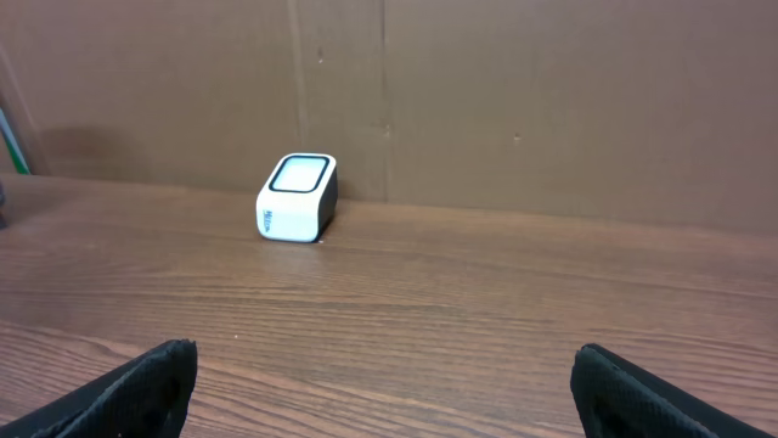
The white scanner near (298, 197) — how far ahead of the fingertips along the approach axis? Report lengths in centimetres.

41.4 cm

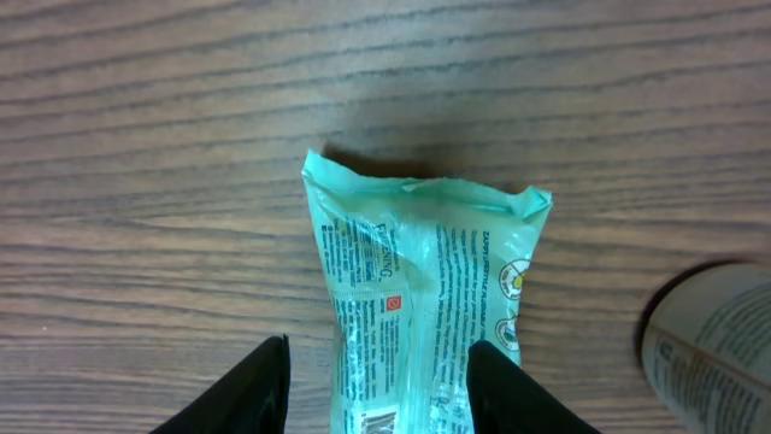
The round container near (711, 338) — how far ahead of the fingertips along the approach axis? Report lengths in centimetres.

2.5 cm

